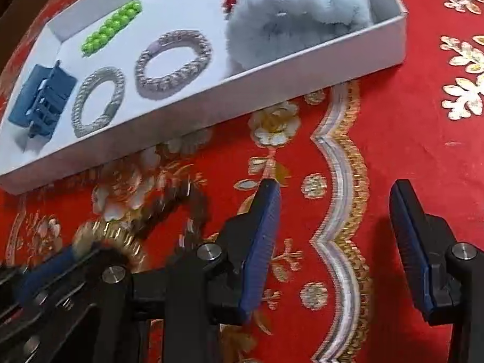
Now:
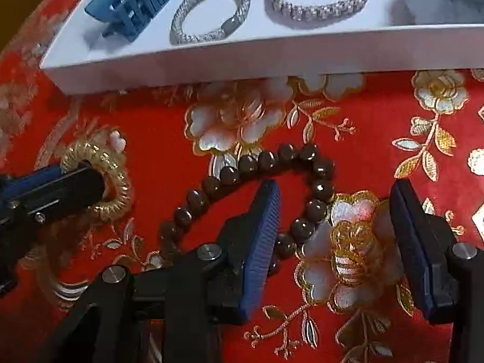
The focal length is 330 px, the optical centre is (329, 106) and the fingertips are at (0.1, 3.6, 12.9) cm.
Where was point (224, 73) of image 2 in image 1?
[108, 156]
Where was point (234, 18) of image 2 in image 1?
[113, 102]
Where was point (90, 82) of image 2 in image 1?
[25, 182]
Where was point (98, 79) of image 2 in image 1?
[30, 178]
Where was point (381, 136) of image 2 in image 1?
[226, 182]
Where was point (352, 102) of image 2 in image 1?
[203, 156]
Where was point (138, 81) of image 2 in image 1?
[57, 174]
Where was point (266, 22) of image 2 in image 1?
[137, 99]
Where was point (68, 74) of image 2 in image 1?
[8, 179]
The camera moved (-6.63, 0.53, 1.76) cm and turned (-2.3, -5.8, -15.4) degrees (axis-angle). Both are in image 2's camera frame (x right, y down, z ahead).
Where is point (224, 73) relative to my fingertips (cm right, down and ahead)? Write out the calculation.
Same point in image 1: (108, 156)
Lens distortion: too large to triangulate
Depth by eye ≈ 16.6 cm
Right of the camera ≈ -5.5 cm
Down from the camera ≈ -1.7 cm
From the fingertips = (right, down, depth) − fingertips = (-5.5, -1.7, 16.6) − (0.1, 3.6, 12.9) = (-5.6, -5.3, 3.7) cm
Between the fingers? no
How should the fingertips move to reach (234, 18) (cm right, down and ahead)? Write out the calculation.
Same point in image 1: (113, 102)
Lens distortion: too large to triangulate
Depth by eye ≈ 19.2 cm
Right of the camera ≈ -5.9 cm
Down from the camera ≈ -5.4 cm
From the fingertips = (right, down, depth) − fingertips = (-5.9, -5.4, 19.2) − (0.1, 3.6, 12.9) = (-6.0, -9.0, 6.3) cm
Between the fingers? no
